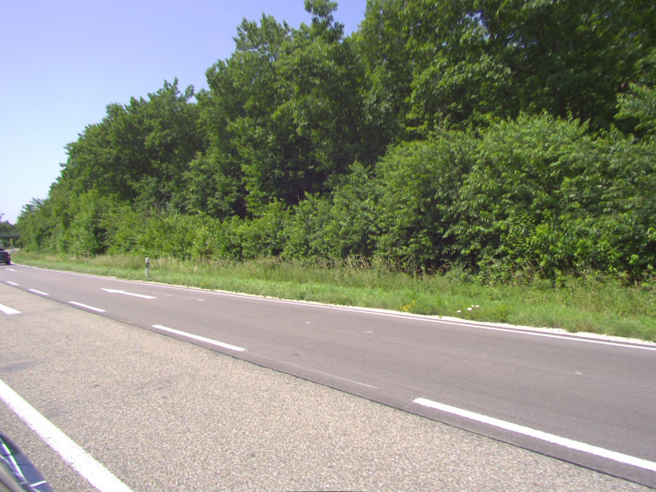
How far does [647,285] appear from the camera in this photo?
9303 mm

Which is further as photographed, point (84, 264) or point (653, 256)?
point (84, 264)

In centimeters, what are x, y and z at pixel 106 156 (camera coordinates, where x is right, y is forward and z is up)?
(-2827, 5235, 1115)

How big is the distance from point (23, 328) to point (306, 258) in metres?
11.0

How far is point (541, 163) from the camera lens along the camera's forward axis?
35.2ft

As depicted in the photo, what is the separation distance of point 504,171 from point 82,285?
18.1 meters

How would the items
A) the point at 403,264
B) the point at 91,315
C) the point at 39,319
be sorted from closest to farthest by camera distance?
the point at 39,319 → the point at 91,315 → the point at 403,264

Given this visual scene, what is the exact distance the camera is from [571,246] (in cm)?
1031

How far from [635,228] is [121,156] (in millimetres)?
57538

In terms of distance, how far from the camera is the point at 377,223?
50.6 ft

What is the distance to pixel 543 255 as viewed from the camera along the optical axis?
37.6 feet

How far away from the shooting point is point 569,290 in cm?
1051

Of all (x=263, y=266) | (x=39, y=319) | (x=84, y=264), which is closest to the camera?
(x=39, y=319)

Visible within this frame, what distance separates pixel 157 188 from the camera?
52142 millimetres

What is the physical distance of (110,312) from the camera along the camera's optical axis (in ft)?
33.9

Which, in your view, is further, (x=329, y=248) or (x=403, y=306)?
(x=329, y=248)

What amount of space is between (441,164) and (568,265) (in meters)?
5.35

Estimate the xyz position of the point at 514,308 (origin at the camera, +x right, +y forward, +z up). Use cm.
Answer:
(398, 870, -130)

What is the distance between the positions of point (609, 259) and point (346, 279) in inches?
298

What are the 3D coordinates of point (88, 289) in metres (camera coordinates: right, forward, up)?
(-9.66, 16.57, -1.72)

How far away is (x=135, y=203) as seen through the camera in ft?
184

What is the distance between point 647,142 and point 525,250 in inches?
142

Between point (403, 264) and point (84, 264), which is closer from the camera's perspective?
point (403, 264)
